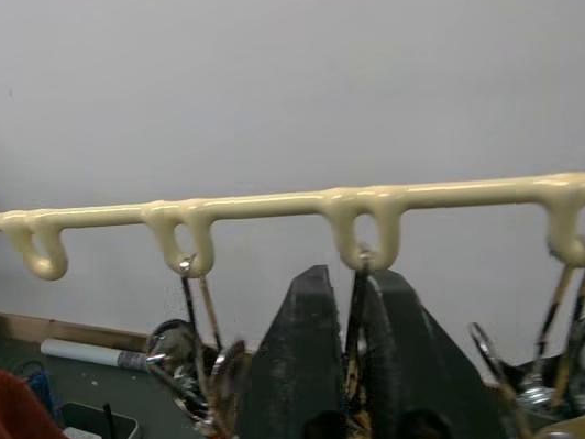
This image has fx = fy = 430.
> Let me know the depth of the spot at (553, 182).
approx. 9.6 centimeters
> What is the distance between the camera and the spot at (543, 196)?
approx. 9.5 centimeters
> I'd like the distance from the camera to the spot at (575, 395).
approx. 10.1 centimeters
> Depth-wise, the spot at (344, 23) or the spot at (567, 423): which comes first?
the spot at (567, 423)
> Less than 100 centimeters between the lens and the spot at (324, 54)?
yes
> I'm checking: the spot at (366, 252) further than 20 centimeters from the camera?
no
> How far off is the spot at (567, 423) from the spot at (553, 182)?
approx. 5.8 centimeters
